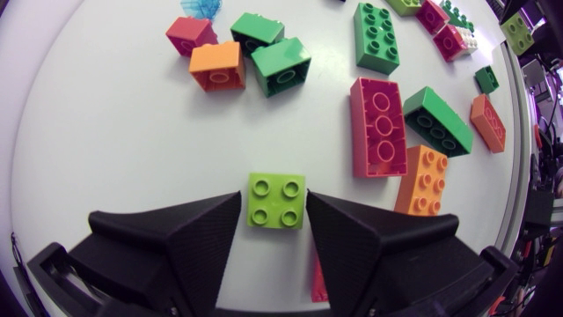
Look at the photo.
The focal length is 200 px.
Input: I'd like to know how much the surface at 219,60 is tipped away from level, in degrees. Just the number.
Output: 2
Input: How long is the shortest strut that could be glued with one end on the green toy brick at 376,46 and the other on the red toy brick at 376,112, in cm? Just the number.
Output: 1.8
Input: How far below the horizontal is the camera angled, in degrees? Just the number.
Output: 84
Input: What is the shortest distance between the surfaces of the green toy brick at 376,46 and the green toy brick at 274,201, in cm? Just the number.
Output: 9.2
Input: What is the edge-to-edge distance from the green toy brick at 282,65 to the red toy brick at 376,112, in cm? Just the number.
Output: 3.1
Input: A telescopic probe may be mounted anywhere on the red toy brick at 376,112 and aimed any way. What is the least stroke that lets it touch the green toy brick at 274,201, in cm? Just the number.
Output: 3.3
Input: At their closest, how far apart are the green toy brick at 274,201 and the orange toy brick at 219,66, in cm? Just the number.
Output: 5.7
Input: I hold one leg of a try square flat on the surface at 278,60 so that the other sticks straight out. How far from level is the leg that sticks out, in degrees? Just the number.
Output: 90
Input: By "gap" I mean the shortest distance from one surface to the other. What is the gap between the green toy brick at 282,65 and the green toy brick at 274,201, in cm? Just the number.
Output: 4.9
